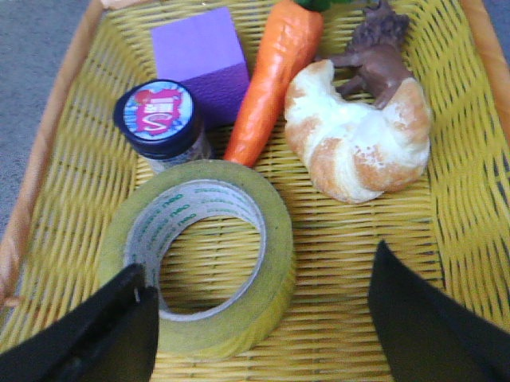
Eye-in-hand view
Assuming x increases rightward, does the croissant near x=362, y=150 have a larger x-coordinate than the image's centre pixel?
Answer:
Yes
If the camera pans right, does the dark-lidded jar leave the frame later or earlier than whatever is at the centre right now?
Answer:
Earlier
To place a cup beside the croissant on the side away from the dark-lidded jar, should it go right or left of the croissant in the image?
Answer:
Right
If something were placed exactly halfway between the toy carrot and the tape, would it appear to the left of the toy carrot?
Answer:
Yes
